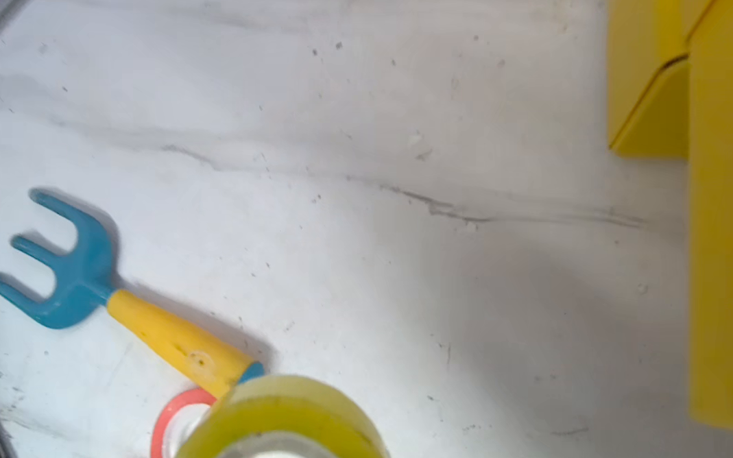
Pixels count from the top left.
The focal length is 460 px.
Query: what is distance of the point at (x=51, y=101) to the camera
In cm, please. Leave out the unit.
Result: 32.1
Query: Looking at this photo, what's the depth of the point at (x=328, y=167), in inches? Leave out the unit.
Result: 10.7
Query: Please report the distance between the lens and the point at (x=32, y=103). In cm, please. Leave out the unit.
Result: 32.3
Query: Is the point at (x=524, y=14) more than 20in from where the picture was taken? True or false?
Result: false
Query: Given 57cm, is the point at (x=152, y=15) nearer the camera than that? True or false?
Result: true
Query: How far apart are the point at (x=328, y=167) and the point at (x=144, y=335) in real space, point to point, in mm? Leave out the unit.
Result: 137
